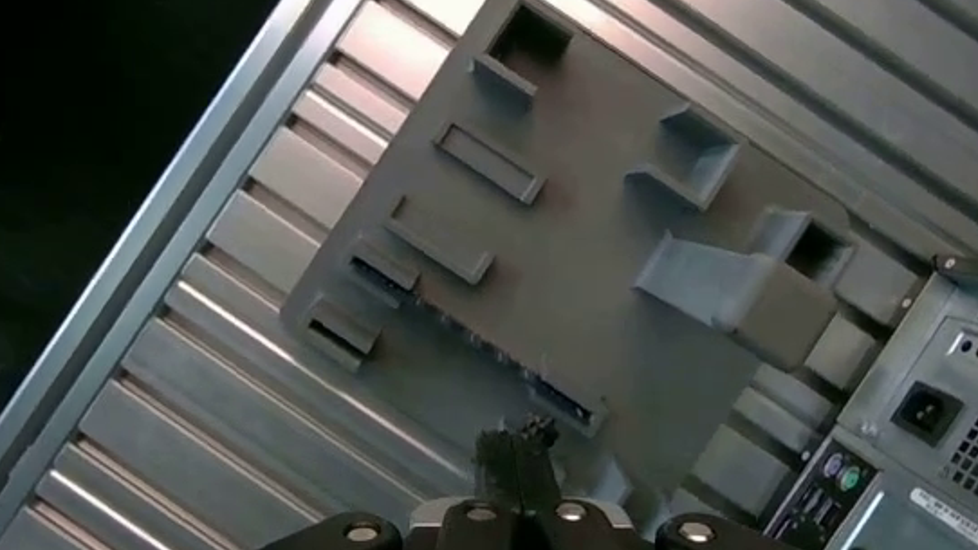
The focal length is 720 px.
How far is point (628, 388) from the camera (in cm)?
36.0
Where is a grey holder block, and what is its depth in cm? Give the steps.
Position in the image: (749, 298)
Edge pixels: (717, 327), (758, 255)
Apparent span = sqrt((758 - 717)^2 + (327 - 255)^2) = 83 px
Actual span ≈ 2.7 cm
Depth = focal length * actual span / apparent span = 720 * 2.7 / 83 = 23.4 cm
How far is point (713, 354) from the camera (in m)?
0.361
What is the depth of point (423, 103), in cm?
36.3
